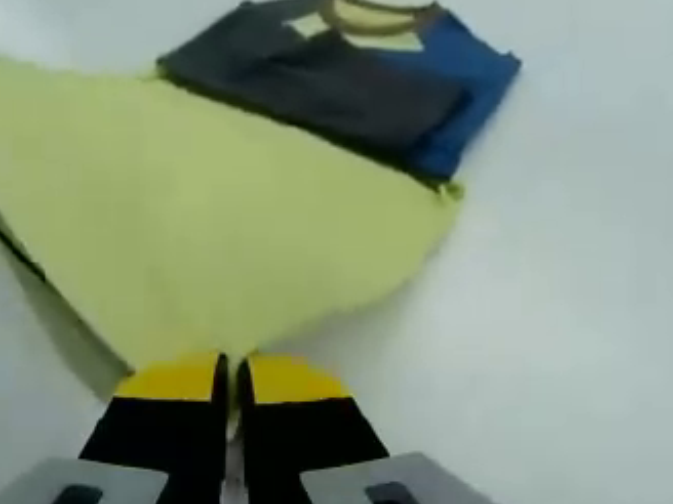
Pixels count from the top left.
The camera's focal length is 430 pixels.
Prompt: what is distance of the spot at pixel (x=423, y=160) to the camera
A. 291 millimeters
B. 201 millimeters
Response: A

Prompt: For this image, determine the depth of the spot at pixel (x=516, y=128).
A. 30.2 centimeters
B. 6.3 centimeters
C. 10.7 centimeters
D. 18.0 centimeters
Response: A

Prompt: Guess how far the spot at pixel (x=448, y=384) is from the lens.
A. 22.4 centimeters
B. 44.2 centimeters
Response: A

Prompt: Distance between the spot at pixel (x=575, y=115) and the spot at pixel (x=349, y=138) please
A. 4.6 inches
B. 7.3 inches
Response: B

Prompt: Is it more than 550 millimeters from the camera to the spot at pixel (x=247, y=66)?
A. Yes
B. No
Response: B

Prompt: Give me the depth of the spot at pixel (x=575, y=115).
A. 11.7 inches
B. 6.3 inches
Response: A

